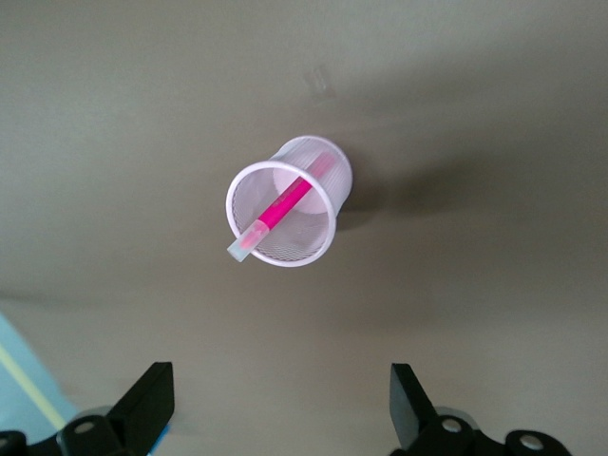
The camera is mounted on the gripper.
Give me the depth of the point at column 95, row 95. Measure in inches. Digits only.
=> 15.5
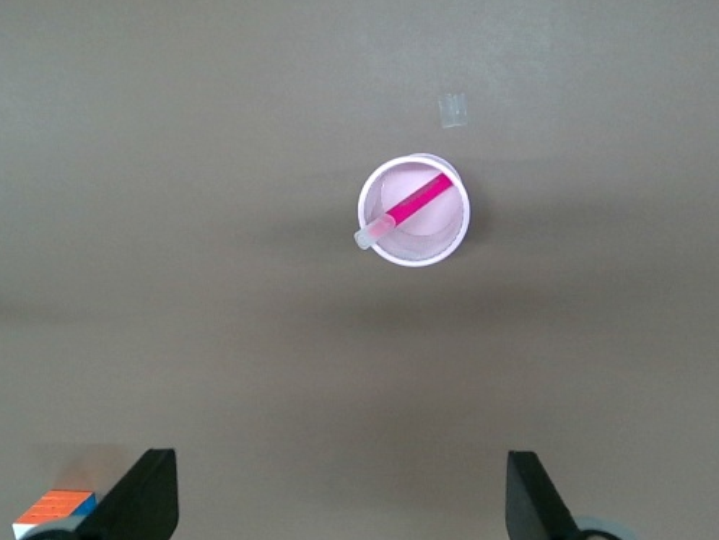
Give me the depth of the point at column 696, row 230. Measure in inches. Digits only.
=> 19.8
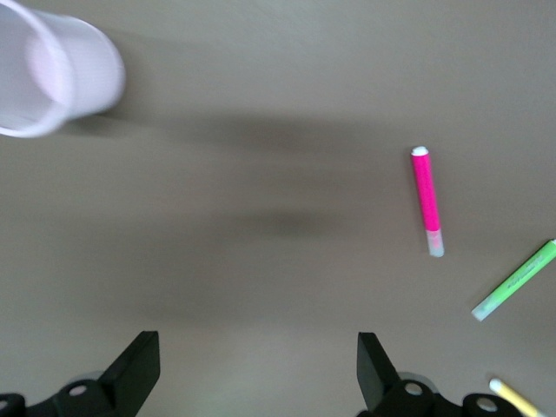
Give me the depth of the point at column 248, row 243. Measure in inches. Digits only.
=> 15.3
